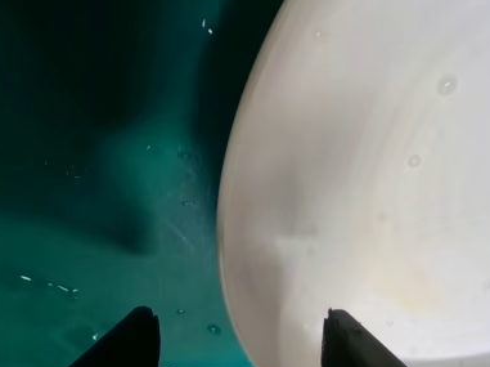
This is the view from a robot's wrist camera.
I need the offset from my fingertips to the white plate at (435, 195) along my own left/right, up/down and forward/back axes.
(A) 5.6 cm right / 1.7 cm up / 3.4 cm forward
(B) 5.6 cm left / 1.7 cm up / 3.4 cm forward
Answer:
A
